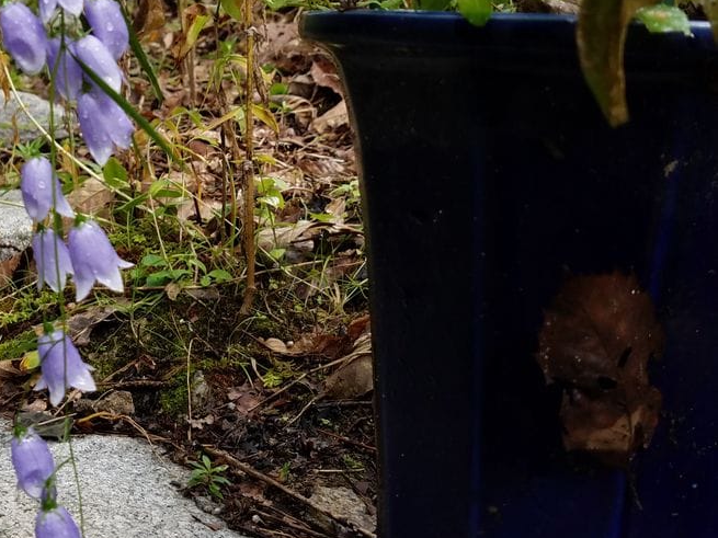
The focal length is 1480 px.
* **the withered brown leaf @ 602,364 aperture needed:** 44 millimetres
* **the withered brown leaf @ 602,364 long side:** 70 millimetres
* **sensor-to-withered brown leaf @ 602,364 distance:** 536 millimetres
